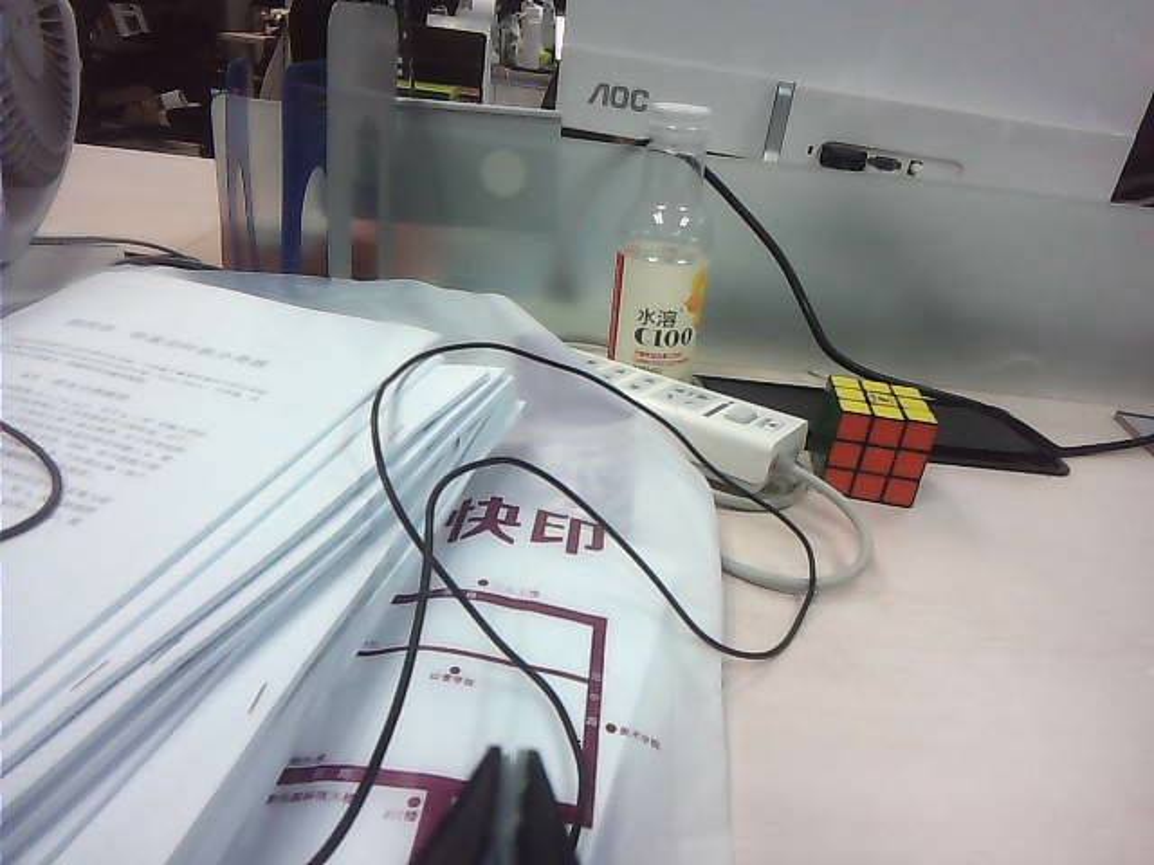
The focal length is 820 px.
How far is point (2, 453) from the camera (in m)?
0.29
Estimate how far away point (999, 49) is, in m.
0.72
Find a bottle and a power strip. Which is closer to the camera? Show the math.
Bottle: at (662, 251), depth ≈ 54.4 cm
Power strip: at (743, 437), depth ≈ 46.6 cm
Compare the depths: 46.6 < 54.4
Closer to the camera: power strip
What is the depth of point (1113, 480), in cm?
57.3
